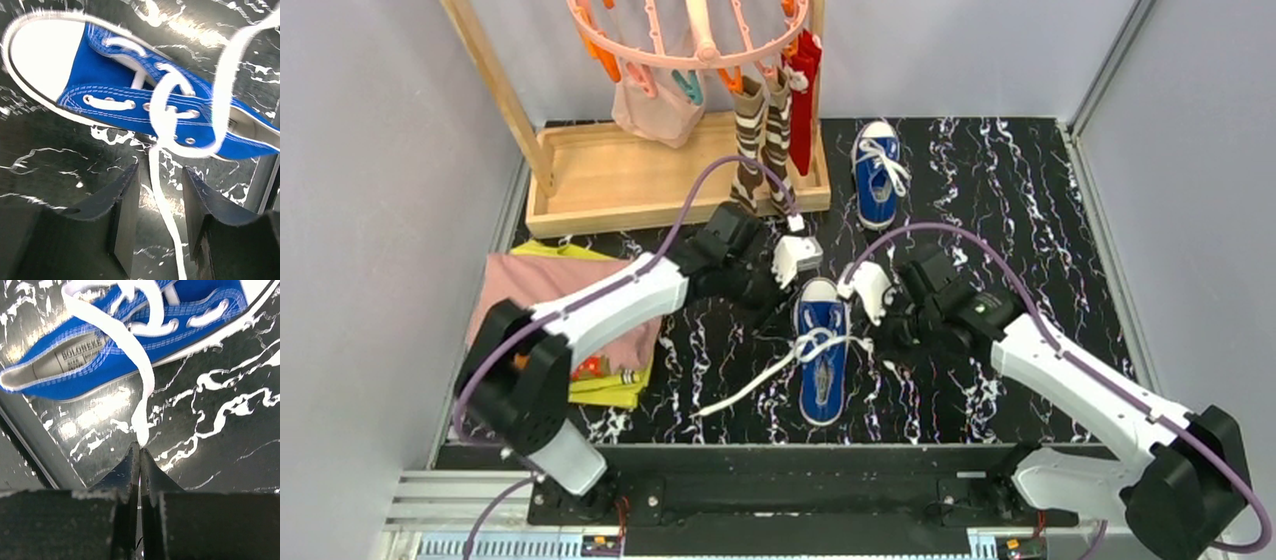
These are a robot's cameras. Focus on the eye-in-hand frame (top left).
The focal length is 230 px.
From the jaws, how far left or right is the shoe seen at (123,87) (millimeters)? A rough figure will do. Spell it out. -> Left thirty millimetres
Find the distance between the shoe seen at (123,87) and the camera. Use millimeters. A rough figure will do. Spell it out. -> One hundred seventy-six millimetres
